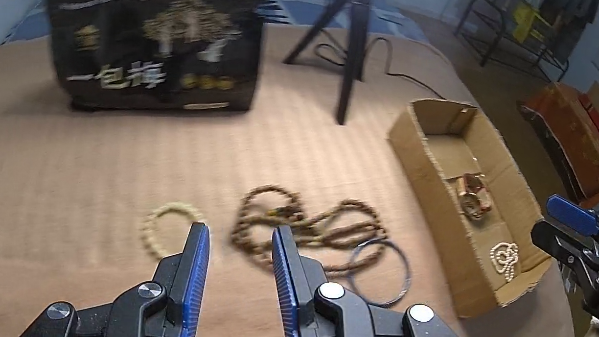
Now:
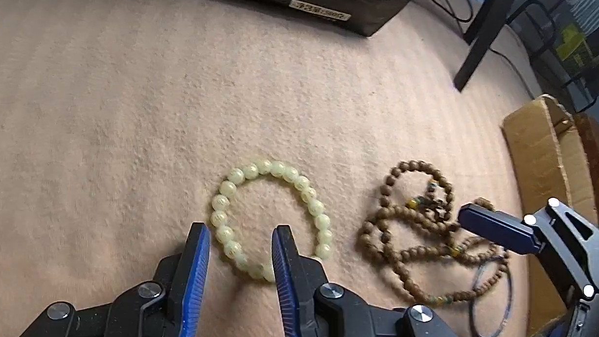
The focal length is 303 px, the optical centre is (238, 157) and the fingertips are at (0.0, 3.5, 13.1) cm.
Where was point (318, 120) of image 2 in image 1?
[203, 175]
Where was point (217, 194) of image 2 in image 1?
[146, 222]
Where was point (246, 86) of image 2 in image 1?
[160, 165]
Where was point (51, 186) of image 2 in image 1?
[65, 229]
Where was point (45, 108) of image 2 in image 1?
[58, 192]
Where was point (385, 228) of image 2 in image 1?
[243, 229]
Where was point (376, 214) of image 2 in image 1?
[238, 221]
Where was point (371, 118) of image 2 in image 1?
[241, 166]
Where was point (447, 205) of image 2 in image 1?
[301, 209]
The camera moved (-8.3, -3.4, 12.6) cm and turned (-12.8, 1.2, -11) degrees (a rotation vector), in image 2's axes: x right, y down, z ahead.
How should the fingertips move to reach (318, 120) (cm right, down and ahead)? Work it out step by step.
Match in image 1: (203, 175)
Lens distortion: small
Corrected for the turn = (203, 175) rotated by (12.8, -1.2, 11) degrees = (200, 99)
Parallax in x = 200 - 318 = -118 px
Pixels from centre = 200 - 238 = -38 px
Depth = (focal length × move right - pixels from centre × move ahead) / parallax = (303 × (-8.3) - (-38) × 12.6) / (-118) = (-2514.9 - (-478.8)) / (-118) = -2036.1 / (-118) = 17.3 cm
Right of the camera ≈ 4.7 cm
Down from the camera ≈ -2.2 cm
Offset = (right, down, depth) - fingertips = (4.7, -2.2, 17.3) - (0.0, 3.5, 13.1) = (4.7, -5.7, 4.2) cm
If I closed now, would that point be between the fingertips? no
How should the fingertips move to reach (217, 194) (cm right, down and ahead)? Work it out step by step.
Match in image 1: (146, 222)
Lens distortion: too large to triangulate
Depth ≈ 13.9 cm
Right of the camera = (x - centre x) × depth / focal length = (217 - 238) × 13.9 / 303 = -1.0 cm
Down from the camera = (y - centre y) × depth / focal length = (194 - 157) × 13.9 / 303 = 1.7 cm
Offset = (right, down, depth) - fingertips = (-1.0, 1.7, 13.9) - (0.0, 3.5, 13.1) = (-1.0, -1.8, 0.8) cm
If I closed now, would that point be between the fingertips? maybe
